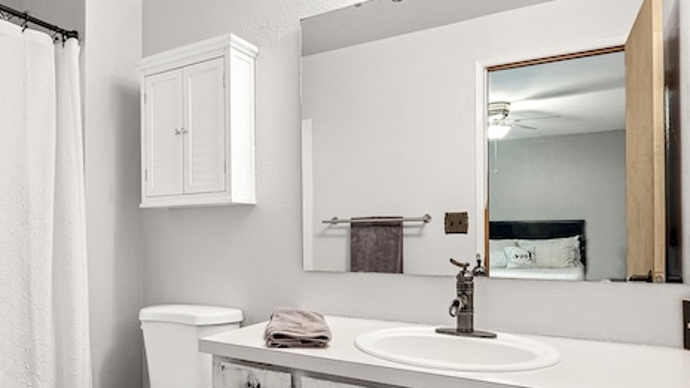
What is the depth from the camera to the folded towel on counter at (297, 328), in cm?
143.6
